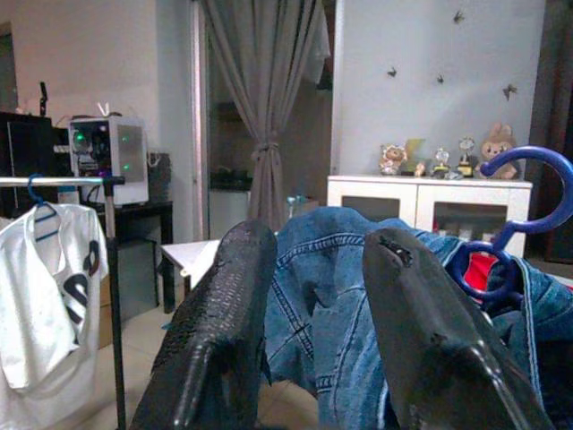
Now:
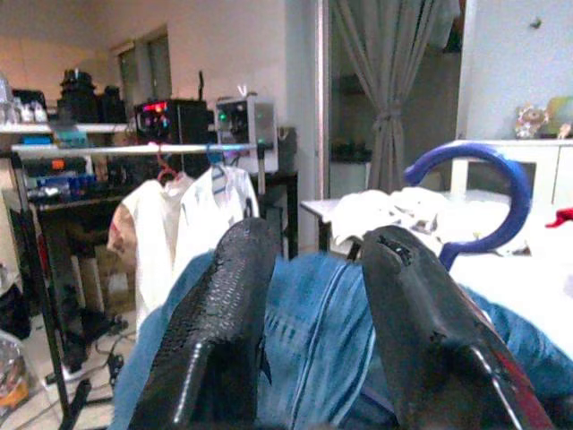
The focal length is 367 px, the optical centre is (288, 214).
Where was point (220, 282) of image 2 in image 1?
on the gripper
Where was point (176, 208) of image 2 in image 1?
out of view
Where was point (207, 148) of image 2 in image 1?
[29, 181]
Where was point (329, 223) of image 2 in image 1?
[187, 276]
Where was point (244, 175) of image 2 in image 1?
[89, 213]
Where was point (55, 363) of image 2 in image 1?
out of view
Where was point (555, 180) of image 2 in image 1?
[415, 215]
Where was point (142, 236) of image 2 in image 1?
out of view
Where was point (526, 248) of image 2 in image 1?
hidden
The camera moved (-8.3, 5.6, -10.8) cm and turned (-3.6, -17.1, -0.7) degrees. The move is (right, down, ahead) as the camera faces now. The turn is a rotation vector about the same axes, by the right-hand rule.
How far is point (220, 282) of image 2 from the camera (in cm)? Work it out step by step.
Same point in image 1: it moves with the camera, so can't triangulate
Depth by eye ≈ 6.7 cm
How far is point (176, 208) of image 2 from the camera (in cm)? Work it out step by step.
Same point in image 1: out of view, so can't triangulate
Depth by eye ≈ 110.2 cm
